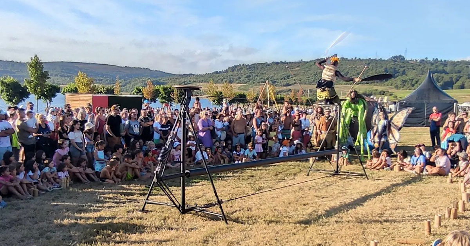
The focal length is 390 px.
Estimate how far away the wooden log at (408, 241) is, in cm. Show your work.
Endpoints: (395, 241), (425, 241)
Actual span ~ 32.8 cm
Apparent span = 425 - 395 = 30 px
Distance = focal length * actual span / apparent span = 390 * 32.8 / 30 = 426.4 cm
